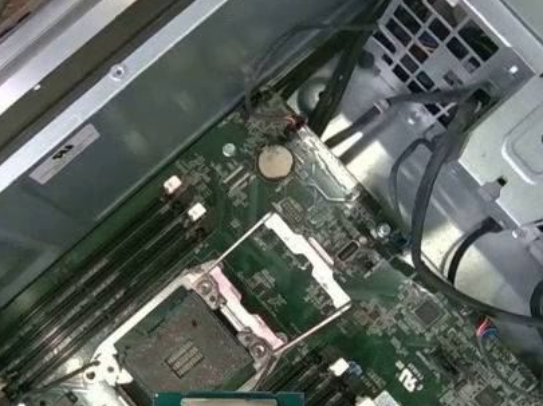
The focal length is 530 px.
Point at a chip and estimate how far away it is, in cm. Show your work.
Location: (191, 354)
Opposite edges: (149, 392), (224, 327)
Apparent size = √((224 − 149)² + (392 − 327)²) = 99 px
Physical size ≈ 5.6 cm
Depth = focal length × physical size / apparent size = 530 × 5.6 / 99 = 30.0 cm
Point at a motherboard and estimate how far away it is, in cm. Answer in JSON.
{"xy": [250, 271], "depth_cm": 30.7}
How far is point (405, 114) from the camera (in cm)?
32.5
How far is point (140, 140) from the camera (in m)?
0.251
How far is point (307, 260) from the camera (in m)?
0.307
